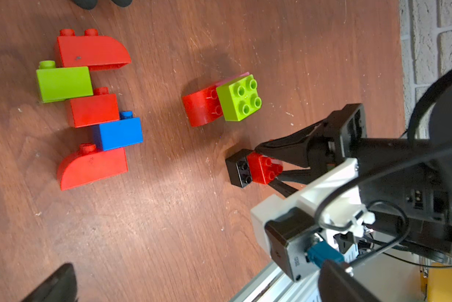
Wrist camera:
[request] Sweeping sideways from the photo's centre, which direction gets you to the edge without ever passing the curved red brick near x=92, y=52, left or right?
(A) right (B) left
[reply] A
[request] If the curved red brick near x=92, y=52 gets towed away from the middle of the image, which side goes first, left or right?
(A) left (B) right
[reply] A
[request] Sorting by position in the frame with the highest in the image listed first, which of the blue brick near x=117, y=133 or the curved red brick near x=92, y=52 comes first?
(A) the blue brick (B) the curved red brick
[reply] B
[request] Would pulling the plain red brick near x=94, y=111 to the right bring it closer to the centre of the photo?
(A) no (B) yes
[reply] B
